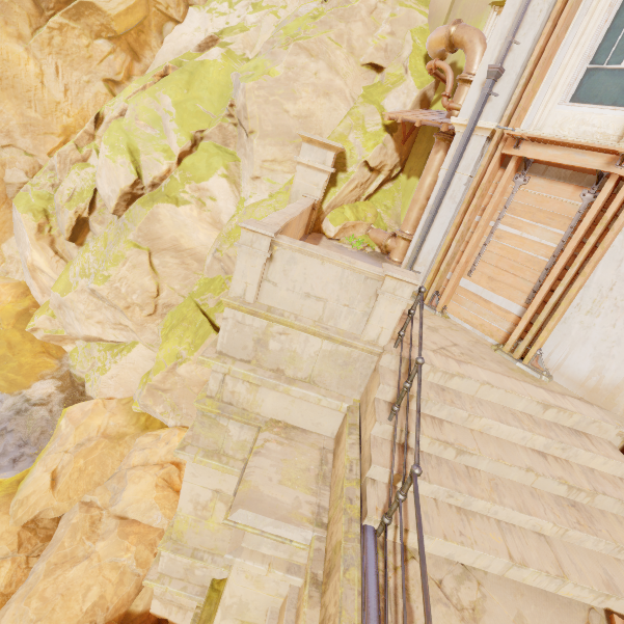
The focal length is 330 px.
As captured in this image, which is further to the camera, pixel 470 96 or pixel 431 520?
pixel 470 96

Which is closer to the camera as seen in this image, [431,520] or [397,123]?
[431,520]

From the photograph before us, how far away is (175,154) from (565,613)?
13.3m

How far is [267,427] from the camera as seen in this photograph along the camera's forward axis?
551cm

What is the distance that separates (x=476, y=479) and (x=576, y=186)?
16.1 ft

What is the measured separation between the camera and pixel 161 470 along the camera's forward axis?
1026cm

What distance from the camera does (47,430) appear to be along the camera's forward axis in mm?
12836

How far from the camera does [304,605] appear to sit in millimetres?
3554

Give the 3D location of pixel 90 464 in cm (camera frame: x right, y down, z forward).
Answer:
(-670, 461, 1028)

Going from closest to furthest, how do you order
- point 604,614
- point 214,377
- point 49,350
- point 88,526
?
point 604,614, point 214,377, point 88,526, point 49,350

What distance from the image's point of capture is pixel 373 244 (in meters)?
11.0

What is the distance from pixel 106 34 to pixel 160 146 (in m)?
4.65

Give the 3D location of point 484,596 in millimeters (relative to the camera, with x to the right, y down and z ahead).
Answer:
(1676, 2755, 3275)

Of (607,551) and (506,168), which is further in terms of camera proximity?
(506,168)

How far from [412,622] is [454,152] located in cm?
735

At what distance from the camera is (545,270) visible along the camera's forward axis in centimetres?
575

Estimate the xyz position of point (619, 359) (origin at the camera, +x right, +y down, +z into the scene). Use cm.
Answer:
(478, 73, 513)

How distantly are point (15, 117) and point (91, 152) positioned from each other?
10.1 ft

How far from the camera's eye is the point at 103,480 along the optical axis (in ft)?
33.3

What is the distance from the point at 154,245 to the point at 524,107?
10.7 m

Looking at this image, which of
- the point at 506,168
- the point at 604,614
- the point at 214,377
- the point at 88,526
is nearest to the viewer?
the point at 604,614

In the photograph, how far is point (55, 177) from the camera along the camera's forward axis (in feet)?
43.9

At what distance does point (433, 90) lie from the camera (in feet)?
33.2
